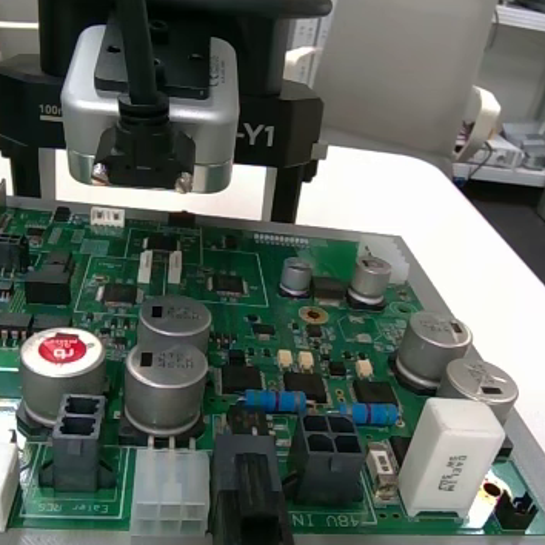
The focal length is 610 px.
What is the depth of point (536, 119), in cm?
304.5
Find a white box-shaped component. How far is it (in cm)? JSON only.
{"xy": [448, 451], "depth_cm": 11.6}
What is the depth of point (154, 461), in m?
0.12
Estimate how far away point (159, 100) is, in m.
0.13
